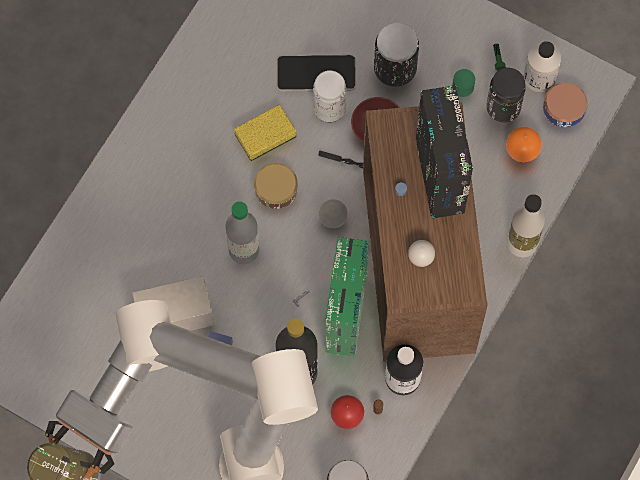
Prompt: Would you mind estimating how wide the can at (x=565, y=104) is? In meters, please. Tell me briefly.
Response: Around 0.08 m across.

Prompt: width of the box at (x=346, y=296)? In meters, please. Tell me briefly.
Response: roughly 0.06 m

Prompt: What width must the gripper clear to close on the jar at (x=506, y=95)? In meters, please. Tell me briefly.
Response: I'd estimate 0.06 m.

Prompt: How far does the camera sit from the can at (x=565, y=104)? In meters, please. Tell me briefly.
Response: The depth is 4.17 m.

